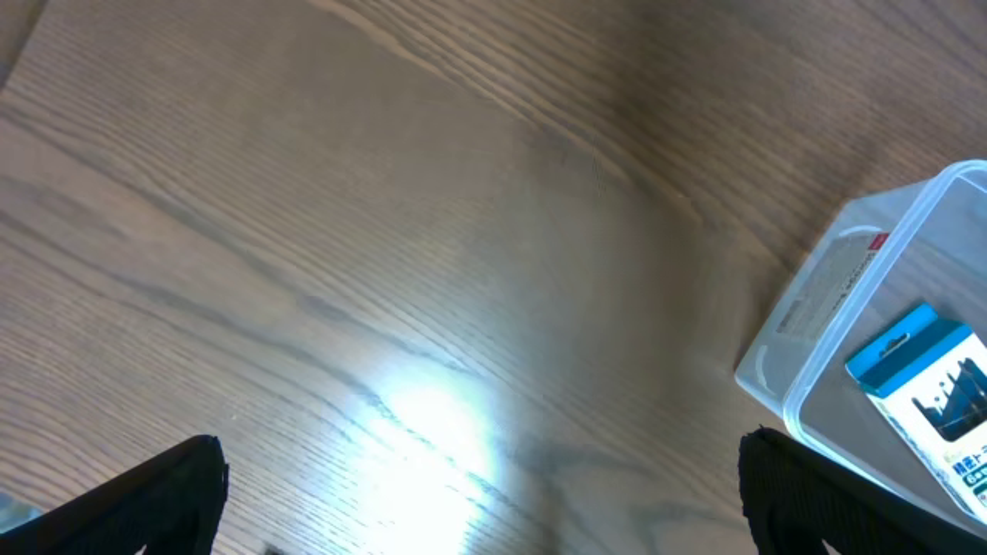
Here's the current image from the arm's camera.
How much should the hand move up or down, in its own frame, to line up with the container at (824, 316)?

down: 7.8 cm

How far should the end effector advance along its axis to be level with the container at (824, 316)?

18.6 cm

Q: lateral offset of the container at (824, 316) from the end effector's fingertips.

right: 19.6 cm

